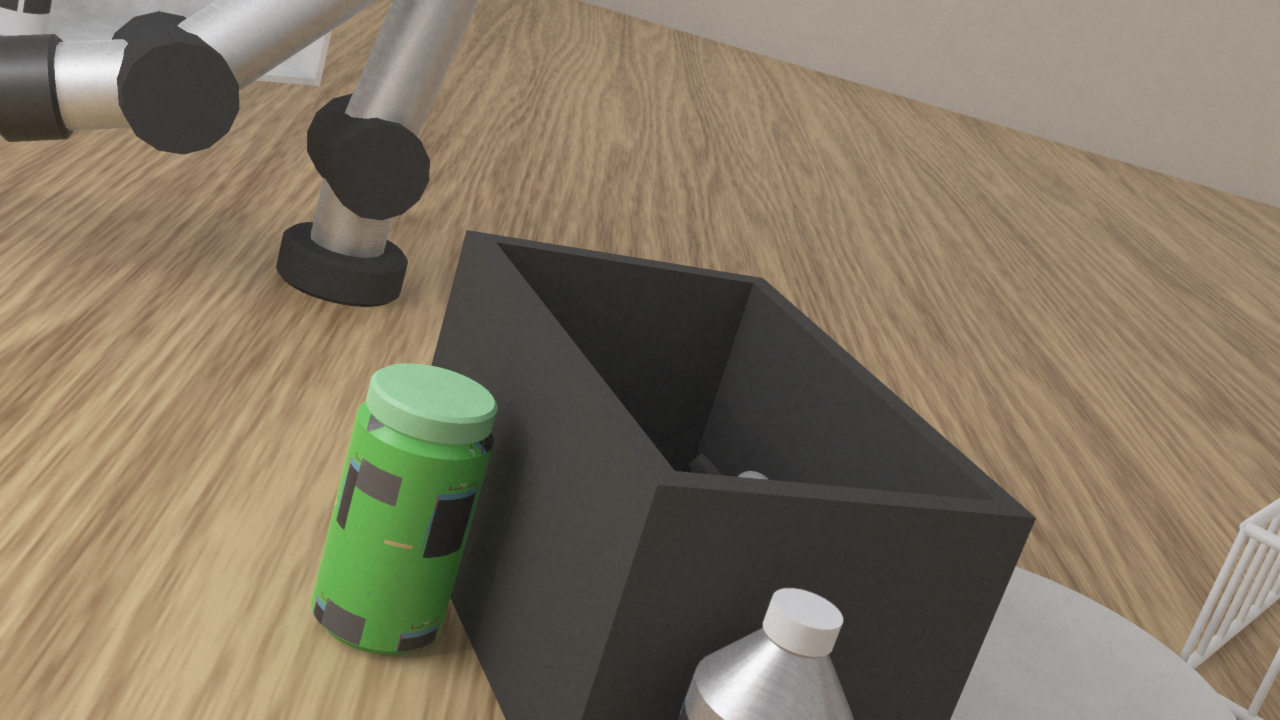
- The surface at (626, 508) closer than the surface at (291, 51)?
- yes
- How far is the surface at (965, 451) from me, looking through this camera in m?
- 1.275m
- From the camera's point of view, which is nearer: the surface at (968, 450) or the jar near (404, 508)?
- the jar near (404, 508)
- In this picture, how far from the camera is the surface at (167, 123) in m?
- 0.999m
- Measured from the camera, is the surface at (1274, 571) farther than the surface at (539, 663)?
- yes
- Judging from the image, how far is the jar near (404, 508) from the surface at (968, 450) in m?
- 0.692m
